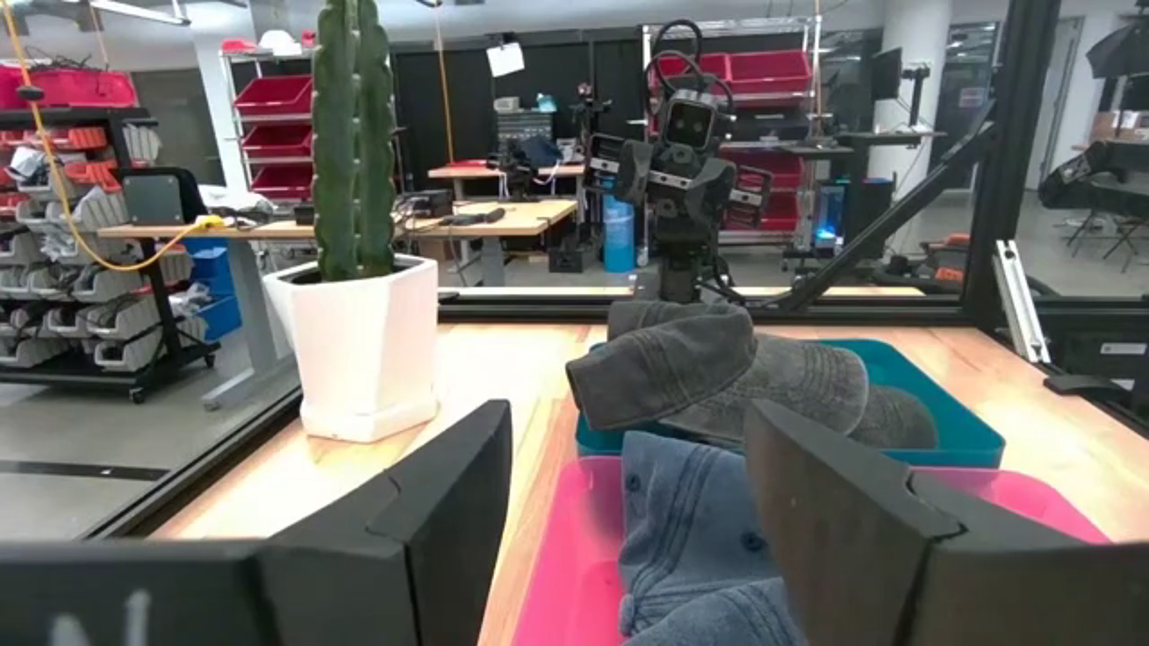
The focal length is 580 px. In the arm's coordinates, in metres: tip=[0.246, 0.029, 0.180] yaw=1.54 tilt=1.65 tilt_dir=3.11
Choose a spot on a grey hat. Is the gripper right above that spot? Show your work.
Grey hat: at (679, 370)
Spot straight below the gripper: below the image
Gap right in the image ≈ 0.050 m
Gap up in the image ≈ 0.248 m
Image right, in the arm's axes = (cos(yaw), sin(yaw)) = (cos(1.54), sin(1.54)) = (0.031, 1.000)
Image up, in the arm's axes = (-sin(yaw), cos(yaw)) = (-1.000, 0.031)
Move = gap right · image right + gap up · image up = 0.050 · (0.031, 1.000) + 0.248 · (-1.000, 0.031) = (-0.246, 0.058) m
Goal = tip + move = (0.246, 0.029) + (-0.246, 0.058) = (0.000, 0.087) m
Length of the move = √((-0.246)² + 0.058²) = 0.253 m
Lined up (within 0.02 m)? 0.253 ≥ 0.02, so no
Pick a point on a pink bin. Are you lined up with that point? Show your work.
Pink bin: at (568, 618)
Spot straight below the gripper: below the image
Gap right in the image ≈ -0.021 m
Gap up in the image ≈ 0.162 m
Image right, in the arm's axes = (cos(yaw), sin(yaw)) = (cos(1.54), sin(1.54)) = (0.031, 1.000)
Image up, in the arm's axes = (-sin(yaw), cos(yaw)) = (-1.000, 0.031)
Move = gap right · image right + gap up · image up = -0.021 · (0.031, 1.000) + 0.162 · (-1.000, 0.031) = (-0.163, -0.016) m
Goal = tip + move = (0.246, 0.029) + (-0.163, -0.016) = (0.083, 0.013) m
Length of the move = √((-0.163)² + (-0.016)²) = 0.164 m
Lined up (within 0.02 m)? 0.164 ≥ 0.02, so no
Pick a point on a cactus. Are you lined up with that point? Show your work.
Cactus: at (352, 72)
Spot straight below the gripper: below the image
Gap right in the image ≈ -0.185 m
Gap up in the image ≈ 0.380 m
Image right, in the arm's axes = (cos(yaw), sin(yaw)) = (cos(1.54), sin(1.54)) = (0.031, 1.000)
Image up, in the arm's axes = (-sin(yaw), cos(yaw)) = (-1.000, 0.031)
Move = gap right · image right + gap up · image up = -0.185 · (0.031, 1.000) + 0.380 · (-1.000, 0.031) = (-0.386, -0.173) m
Goal = tip + move = (0.246, 0.029) + (-0.386, -0.173) = (-0.140, -0.144) m
Length of the move = √((-0.386)² + (-0.173)²) = 0.423 m
Lined up (within 0.02 m)? 0.423 ≥ 0.02, so no
